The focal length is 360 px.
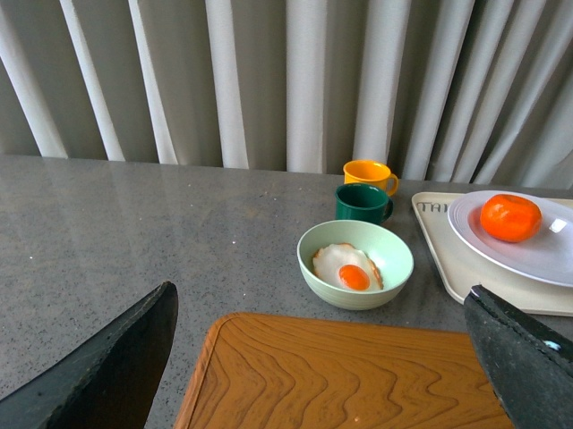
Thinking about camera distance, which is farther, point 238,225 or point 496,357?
point 238,225

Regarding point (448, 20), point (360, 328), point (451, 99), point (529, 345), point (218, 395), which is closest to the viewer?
point (529, 345)

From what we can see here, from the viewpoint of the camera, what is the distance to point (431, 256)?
483mm

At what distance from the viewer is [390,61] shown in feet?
1.841

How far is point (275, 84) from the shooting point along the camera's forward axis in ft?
2.096

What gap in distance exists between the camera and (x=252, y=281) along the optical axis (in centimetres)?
43.5

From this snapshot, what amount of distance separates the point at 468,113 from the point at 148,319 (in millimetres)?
646

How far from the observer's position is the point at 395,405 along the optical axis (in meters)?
0.295

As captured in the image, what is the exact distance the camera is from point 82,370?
65 mm

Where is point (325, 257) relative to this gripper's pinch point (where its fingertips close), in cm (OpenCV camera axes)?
(3.9, 2.4, 32.9)

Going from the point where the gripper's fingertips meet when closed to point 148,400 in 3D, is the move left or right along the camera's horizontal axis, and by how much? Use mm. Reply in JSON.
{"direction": "left", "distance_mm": 42}

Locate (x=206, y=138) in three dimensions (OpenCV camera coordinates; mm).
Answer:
(-159, -164, 716)

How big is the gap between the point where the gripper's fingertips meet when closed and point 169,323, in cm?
4.1

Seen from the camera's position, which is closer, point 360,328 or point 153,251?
point 360,328

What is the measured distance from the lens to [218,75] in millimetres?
603

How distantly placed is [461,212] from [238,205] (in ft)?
1.149

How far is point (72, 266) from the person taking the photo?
1.507 feet

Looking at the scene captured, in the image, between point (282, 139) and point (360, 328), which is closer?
point (360, 328)

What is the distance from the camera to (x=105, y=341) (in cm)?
7.3

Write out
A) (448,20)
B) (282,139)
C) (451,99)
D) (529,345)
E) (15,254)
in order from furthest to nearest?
1. (282,139)
2. (451,99)
3. (448,20)
4. (15,254)
5. (529,345)

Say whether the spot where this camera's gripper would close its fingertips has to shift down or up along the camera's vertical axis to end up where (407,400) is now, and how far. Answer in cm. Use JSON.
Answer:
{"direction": "down", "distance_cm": 13.1}

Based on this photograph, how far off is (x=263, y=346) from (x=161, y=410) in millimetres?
102

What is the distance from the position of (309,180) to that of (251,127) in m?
0.145

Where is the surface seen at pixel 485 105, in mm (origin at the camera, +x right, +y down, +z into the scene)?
(330, -190, 586)

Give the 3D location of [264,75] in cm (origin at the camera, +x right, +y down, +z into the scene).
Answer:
(-3.7, -25.4, 62.6)

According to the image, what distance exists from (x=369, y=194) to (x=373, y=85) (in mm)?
209

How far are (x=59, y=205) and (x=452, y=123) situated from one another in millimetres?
684
